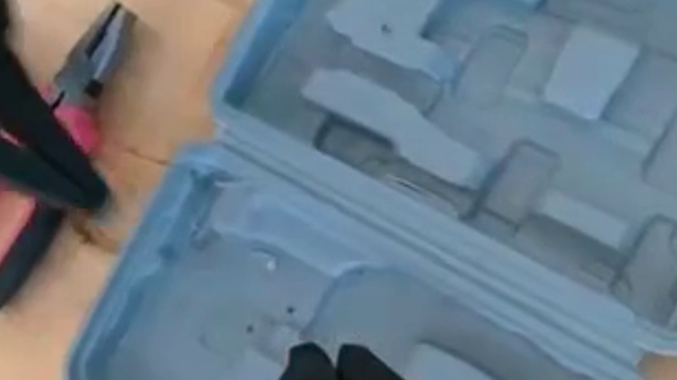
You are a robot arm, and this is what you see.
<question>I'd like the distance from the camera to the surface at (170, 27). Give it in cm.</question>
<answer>It's about 33.7 cm away.</answer>
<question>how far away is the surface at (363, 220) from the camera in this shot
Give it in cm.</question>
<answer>Estimated at 26.4 cm.</answer>
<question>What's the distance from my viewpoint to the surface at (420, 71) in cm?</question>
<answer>Looks like 27.4 cm.</answer>
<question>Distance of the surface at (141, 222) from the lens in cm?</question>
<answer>It's roughly 29.8 cm from the lens.</answer>
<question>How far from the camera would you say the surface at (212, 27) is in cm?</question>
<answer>Roughly 32.9 cm.</answer>
